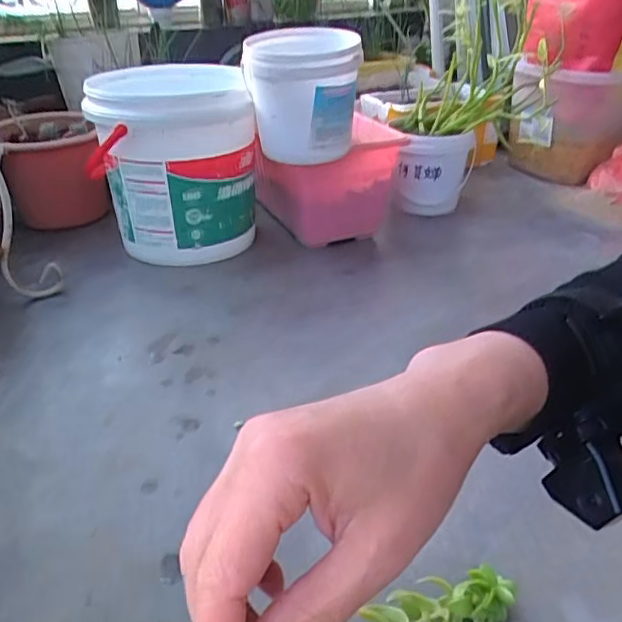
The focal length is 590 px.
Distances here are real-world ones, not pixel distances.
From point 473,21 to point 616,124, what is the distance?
0.357 meters

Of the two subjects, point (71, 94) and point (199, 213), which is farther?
point (71, 94)

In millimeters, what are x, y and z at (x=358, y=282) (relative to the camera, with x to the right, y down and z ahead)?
(70, -42, 880)

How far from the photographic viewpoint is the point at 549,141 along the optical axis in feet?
3.985

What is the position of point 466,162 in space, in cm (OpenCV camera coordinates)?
(29.6, -28.2, 112.7)

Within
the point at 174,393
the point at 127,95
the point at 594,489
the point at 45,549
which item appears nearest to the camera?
the point at 594,489

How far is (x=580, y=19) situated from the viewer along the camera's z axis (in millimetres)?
1128

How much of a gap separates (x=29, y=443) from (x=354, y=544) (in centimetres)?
51.0

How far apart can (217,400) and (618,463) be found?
483 millimetres

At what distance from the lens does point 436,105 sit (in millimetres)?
1238

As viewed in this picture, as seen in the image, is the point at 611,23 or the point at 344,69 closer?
the point at 344,69

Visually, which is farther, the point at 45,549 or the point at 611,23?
the point at 611,23

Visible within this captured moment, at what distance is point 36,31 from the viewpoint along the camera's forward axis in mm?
1001

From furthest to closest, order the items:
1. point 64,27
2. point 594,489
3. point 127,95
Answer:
point 64,27 > point 127,95 > point 594,489

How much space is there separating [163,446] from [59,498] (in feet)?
0.341

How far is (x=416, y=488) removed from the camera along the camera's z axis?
198 millimetres

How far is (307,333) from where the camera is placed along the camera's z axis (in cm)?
78.1

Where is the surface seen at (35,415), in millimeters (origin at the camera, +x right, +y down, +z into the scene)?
(-299, 114, 644)

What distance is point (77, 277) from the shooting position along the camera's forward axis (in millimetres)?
870

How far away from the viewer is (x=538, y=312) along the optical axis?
0.893 feet

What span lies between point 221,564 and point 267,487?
0.026 m

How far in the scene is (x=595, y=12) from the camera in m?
1.137

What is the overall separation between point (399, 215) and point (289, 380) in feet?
1.605
